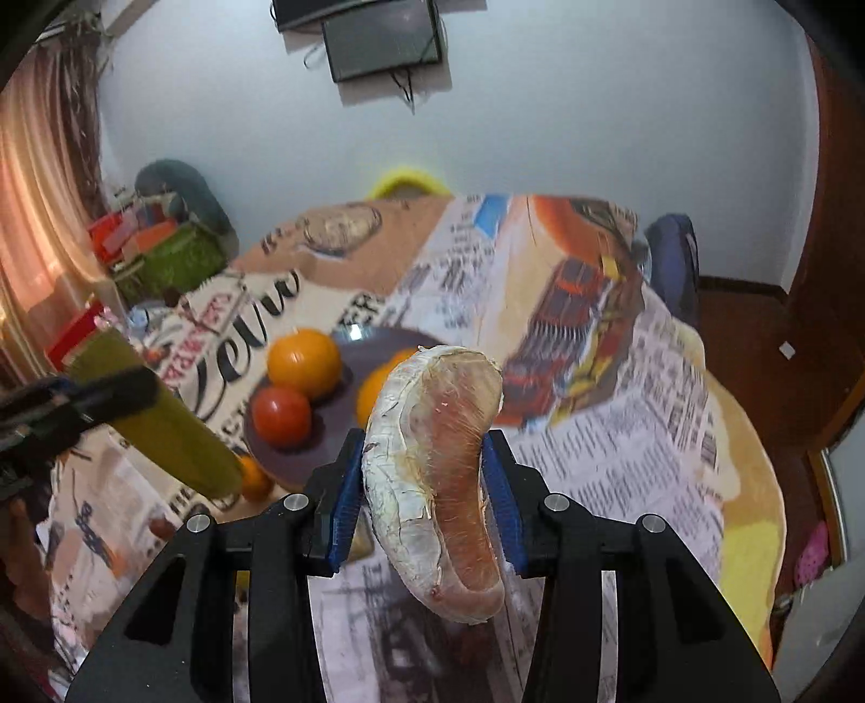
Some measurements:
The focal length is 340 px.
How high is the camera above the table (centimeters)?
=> 21.1 cm.
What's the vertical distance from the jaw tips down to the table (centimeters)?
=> 9.6 cm.
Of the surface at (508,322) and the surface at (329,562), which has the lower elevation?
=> The surface at (508,322).
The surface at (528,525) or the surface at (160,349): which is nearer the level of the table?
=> The surface at (160,349).
